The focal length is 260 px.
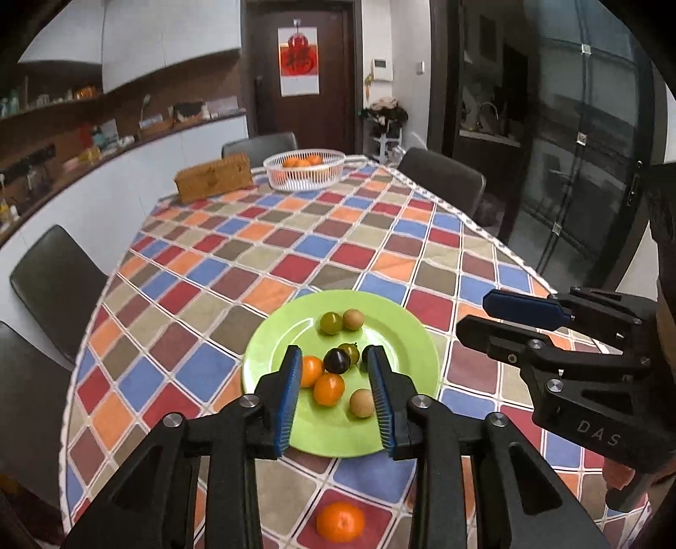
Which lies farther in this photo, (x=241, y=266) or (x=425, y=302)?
(x=241, y=266)

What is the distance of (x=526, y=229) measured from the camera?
3.809 ft

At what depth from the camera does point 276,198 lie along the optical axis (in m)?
0.676

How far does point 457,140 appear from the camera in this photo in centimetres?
154.9

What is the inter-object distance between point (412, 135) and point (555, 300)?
6.773ft

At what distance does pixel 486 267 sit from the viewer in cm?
42.6

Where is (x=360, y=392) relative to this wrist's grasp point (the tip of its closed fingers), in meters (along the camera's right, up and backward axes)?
(0.024, -0.066, -0.105)

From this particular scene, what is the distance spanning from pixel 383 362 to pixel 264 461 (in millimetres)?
192

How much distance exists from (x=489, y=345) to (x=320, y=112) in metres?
2.360

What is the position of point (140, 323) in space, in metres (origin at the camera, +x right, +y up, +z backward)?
(-0.321, -0.060, -0.338)

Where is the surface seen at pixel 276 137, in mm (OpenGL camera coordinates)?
(-270, 697, -1042)

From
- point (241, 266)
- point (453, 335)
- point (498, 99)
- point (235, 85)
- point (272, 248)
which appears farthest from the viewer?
point (498, 99)

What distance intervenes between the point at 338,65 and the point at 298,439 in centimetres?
249.2

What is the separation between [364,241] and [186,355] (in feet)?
1.196

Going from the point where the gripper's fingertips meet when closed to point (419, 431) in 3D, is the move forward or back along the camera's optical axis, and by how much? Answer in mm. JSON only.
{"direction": "back", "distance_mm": 63}

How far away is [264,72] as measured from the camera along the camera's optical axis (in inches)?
59.17

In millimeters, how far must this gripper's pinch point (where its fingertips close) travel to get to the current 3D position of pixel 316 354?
173

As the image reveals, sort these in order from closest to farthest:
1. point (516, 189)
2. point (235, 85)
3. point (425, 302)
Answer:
point (425, 302) → point (516, 189) → point (235, 85)

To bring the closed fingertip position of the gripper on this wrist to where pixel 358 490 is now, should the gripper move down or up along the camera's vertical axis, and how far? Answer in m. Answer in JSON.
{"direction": "down", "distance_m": 0.150}

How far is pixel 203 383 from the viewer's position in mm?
268

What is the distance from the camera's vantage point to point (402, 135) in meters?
1.851

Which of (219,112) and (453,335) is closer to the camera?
(453,335)

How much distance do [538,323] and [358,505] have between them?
207 millimetres

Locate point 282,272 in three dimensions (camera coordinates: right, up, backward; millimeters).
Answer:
(-87, 24, -423)

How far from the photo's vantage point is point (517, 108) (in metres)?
1.868

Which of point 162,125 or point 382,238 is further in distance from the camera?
point 162,125

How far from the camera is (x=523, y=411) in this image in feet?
0.721
